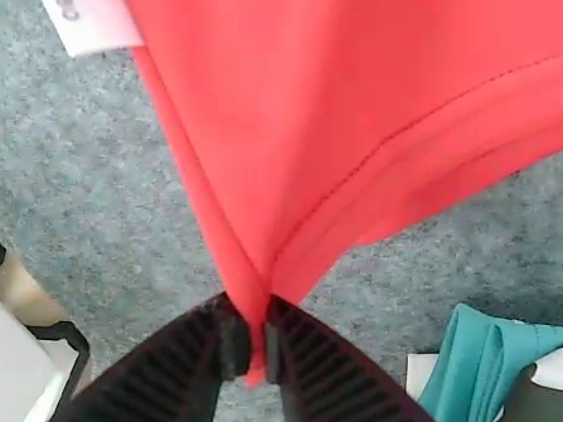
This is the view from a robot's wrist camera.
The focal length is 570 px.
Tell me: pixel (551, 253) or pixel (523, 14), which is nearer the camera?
pixel (523, 14)

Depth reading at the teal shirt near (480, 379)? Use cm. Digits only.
18.0

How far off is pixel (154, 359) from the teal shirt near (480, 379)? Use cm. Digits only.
11.8

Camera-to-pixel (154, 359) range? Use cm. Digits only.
10.5

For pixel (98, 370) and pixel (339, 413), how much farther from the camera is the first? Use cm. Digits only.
15.8

